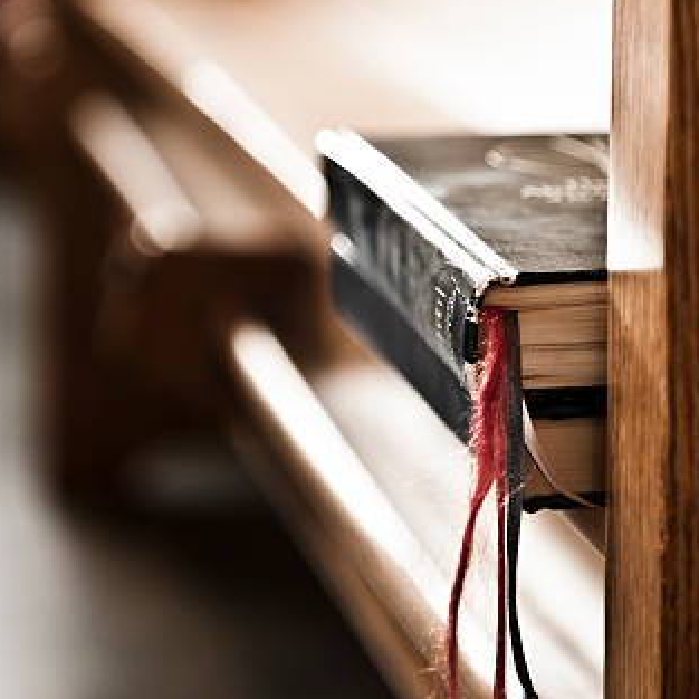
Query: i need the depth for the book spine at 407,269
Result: 109.5 centimetres.
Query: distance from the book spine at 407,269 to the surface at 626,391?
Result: 14.2 centimetres.
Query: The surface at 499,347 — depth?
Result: 100.3 centimetres.
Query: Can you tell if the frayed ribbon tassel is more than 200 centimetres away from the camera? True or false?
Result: False.
